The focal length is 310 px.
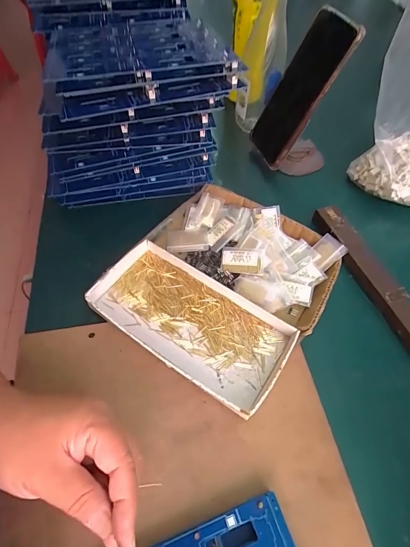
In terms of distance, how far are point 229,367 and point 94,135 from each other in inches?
11.29

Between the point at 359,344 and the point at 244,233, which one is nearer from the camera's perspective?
the point at 359,344

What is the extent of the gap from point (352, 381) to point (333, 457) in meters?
0.077

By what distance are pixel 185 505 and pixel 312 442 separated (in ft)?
0.373

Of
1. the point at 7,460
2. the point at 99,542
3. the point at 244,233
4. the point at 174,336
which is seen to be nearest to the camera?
the point at 7,460

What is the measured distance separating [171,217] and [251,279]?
125 mm

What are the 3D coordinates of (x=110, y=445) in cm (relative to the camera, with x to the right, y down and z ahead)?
(-6.0, 10.9, 19.8)

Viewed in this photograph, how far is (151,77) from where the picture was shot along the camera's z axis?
31.6 cm

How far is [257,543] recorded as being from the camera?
0.216m

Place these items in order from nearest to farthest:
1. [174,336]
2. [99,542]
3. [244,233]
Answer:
[99,542], [174,336], [244,233]

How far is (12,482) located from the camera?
0.184 metres

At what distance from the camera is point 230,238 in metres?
0.354

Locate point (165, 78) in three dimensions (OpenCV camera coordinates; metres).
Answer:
(-0.041, -0.204, 0.326)

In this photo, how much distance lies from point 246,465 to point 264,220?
24.7cm

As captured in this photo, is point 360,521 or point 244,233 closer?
point 360,521

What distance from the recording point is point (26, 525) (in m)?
0.225

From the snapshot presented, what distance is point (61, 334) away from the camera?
1.000 feet

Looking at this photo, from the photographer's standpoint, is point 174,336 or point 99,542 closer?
point 99,542

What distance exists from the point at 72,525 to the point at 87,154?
1.188 ft

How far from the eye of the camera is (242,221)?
1.196 ft

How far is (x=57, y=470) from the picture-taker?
187mm

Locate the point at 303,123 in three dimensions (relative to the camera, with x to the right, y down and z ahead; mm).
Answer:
(121, -184, 383)

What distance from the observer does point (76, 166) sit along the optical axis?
0.358m
